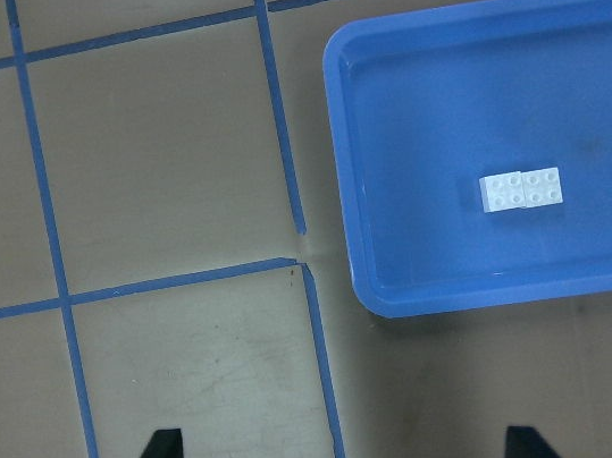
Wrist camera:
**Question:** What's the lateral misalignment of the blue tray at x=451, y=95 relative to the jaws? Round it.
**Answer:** Looks like 5 inches to the right.

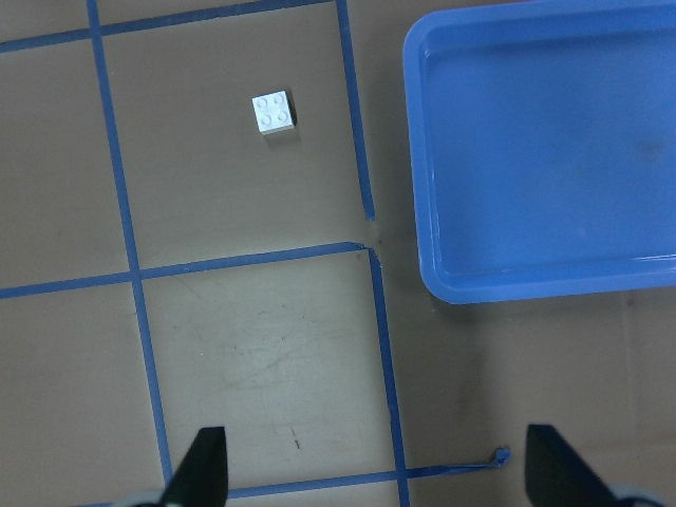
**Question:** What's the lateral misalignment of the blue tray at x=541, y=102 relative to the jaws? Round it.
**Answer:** Looks like 7 inches to the right.

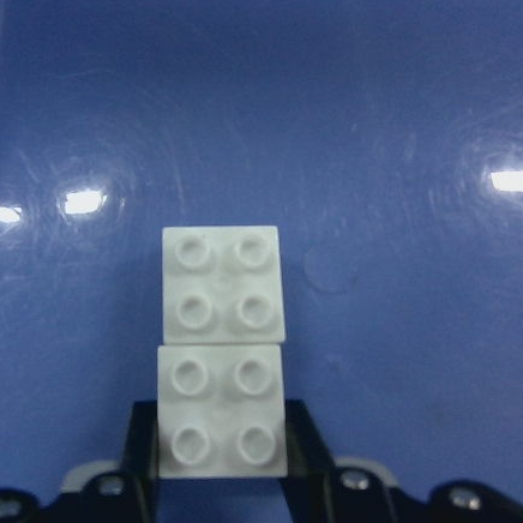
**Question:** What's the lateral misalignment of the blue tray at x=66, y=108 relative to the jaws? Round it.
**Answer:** Looks like 2 inches to the left.

